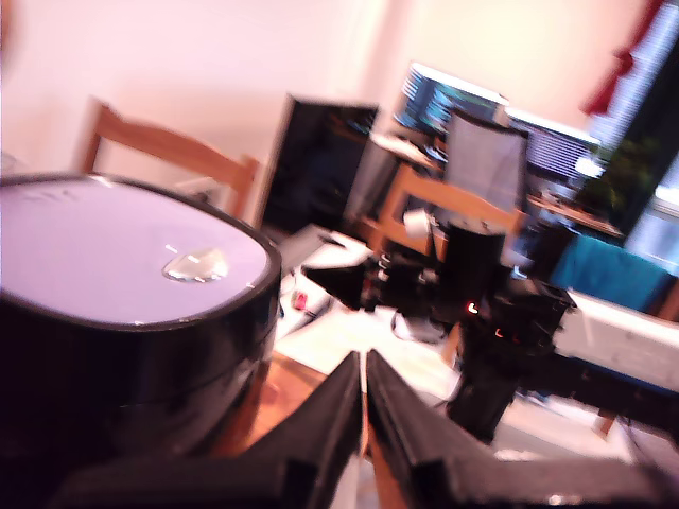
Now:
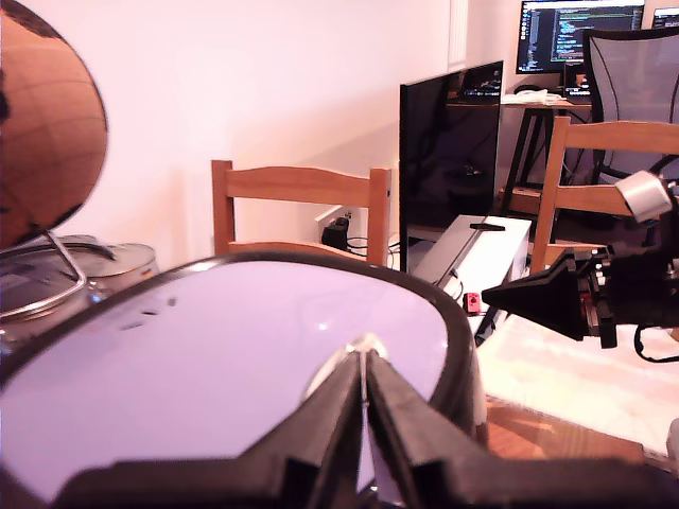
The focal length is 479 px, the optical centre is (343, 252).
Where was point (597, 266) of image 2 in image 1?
[379, 264]
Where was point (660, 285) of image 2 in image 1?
[414, 290]
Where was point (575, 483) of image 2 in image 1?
on the gripper
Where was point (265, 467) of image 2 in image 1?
on the gripper
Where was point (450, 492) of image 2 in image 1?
on the gripper
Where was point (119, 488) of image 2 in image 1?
on the gripper
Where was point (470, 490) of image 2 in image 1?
on the gripper
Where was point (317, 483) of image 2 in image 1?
on the gripper
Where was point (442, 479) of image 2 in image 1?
on the gripper
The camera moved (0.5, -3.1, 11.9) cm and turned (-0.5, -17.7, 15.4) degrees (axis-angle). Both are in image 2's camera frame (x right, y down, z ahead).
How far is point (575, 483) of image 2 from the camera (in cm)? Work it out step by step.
In image 1: it moves with the camera, so can't triangulate
Estimated depth ≈ 5.3 cm
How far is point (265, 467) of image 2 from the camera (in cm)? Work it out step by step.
In image 1: it moves with the camera, so can't triangulate
Estimated depth ≈ 5.7 cm
